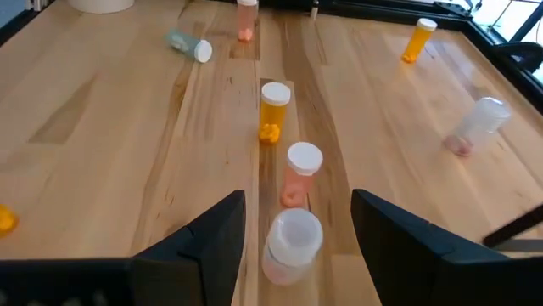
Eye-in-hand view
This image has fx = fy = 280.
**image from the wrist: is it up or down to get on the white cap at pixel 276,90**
Up

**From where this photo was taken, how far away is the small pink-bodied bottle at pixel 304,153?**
20.2 cm

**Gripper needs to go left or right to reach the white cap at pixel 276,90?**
Left

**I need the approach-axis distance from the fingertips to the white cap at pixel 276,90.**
15.5 cm

